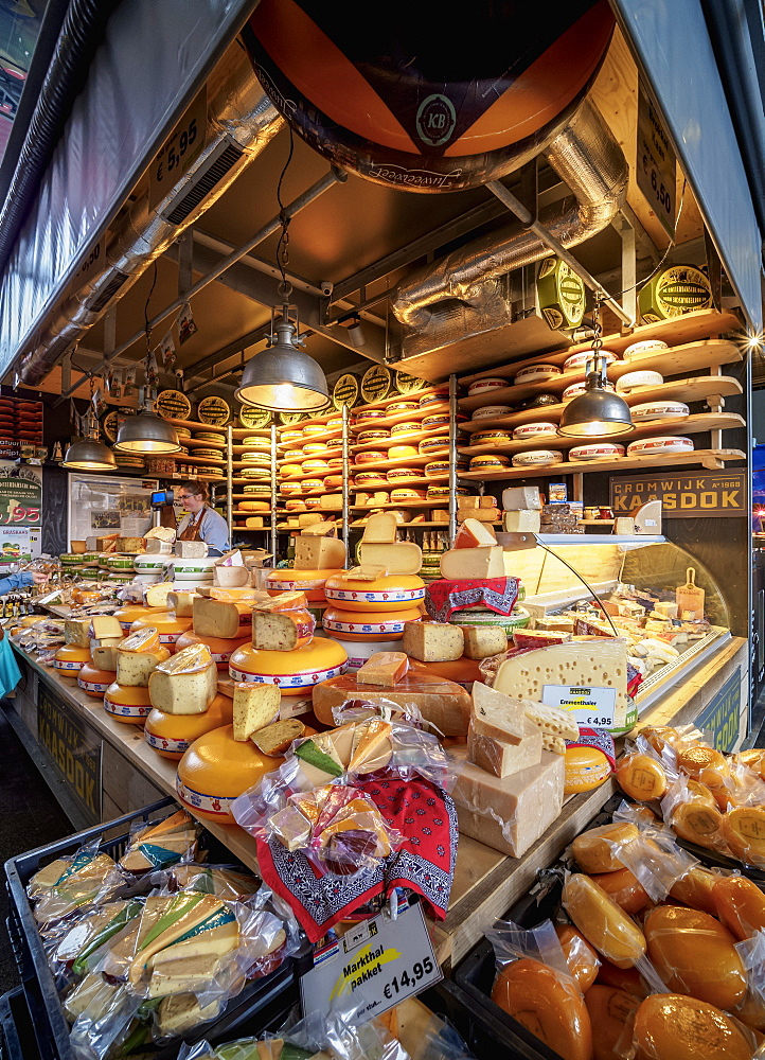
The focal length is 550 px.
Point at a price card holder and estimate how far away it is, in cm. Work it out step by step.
Pixel: (373, 966)
Edge pixels: (301, 999), (429, 939)
Size in the image = √((429 − 301)² + (999 − 939)²) = 141 px
Actual size ≈ 21.6 cm
Depth = focal length × actual size ÷ size in the image = 550 × 21.6 ÷ 141 = 84.3 cm
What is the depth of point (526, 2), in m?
0.943
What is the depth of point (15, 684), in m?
2.995
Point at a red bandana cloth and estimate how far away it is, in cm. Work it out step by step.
Pixel: (391, 873)
Edge pixels: (285, 899), (455, 820)
Size in the image = √((455 − 285)² + (899 − 820)²) = 187 px
Actual size ≈ 29.9 cm
Depth = focal length × actual size ÷ size in the image = 550 × 29.9 ÷ 187 = 87.9 cm
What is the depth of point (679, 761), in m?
1.305
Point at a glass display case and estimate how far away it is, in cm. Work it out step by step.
Pixel: (629, 603)
Edge pixels: (515, 561), (727, 639)
Size in the image = √((727 − 515)² + (639 − 561)²) = 226 px
Actual size ≈ 113.9 cm
Depth = focal length × actual size ÷ size in the image = 550 × 113.9 ÷ 226 = 277.2 cm
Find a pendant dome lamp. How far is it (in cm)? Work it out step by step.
Pixel: (597, 400)
Edge pixels: (594, 437), (599, 298)
Size in the image = √((599 − 594)² + (437 − 298)²) = 139 px
Actual size ≈ 70.9 cm
Depth = focal length × actual size ÷ size in the image = 550 × 70.9 ÷ 139 = 280.5 cm
